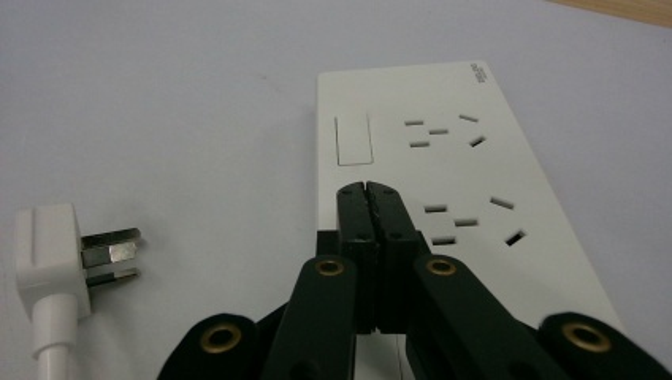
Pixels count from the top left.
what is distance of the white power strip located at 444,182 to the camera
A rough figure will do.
The distance from the camera to the white power strip located at 444,182 is 127 mm.

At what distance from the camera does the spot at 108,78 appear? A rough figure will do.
The spot at 108,78 lies at roughly 228 mm from the camera.

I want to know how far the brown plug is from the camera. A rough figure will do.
I don't see a brown plug.

